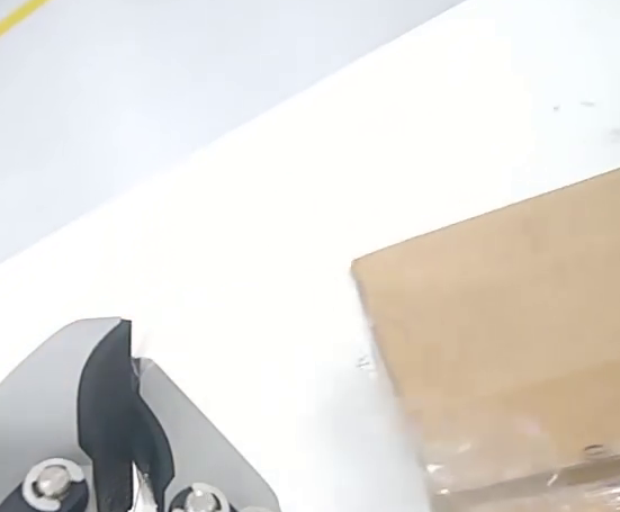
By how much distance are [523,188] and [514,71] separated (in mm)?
117

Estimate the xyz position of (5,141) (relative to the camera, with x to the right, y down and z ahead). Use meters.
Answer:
(-0.967, -0.403, 1.652)

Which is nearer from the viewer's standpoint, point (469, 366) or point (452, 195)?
point (469, 366)

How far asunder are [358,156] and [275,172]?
0.07m

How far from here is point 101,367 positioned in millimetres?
112

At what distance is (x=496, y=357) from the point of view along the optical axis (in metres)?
0.25

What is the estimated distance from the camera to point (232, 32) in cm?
163.3

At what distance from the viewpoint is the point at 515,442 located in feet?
0.75

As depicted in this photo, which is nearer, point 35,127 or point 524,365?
point 524,365

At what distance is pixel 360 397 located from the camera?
0.42 meters

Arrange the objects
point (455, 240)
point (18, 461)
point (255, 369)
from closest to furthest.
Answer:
point (18, 461)
point (455, 240)
point (255, 369)

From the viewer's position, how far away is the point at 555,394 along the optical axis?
9.25 inches

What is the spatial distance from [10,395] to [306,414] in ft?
1.11

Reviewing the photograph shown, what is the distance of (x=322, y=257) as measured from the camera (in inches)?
19.16

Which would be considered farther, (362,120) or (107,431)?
(362,120)

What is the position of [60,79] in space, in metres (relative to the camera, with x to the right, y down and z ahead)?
(-0.795, -0.596, 1.736)

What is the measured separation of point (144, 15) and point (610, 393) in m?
1.86

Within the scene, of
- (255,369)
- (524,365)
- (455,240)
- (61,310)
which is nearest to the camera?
(524,365)

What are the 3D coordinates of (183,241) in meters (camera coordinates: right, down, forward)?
(-0.117, -0.017, 0.524)

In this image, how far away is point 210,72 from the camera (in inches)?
62.00

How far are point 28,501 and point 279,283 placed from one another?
1.338ft

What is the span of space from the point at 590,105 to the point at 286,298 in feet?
0.89

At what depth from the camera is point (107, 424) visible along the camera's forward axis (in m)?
0.11
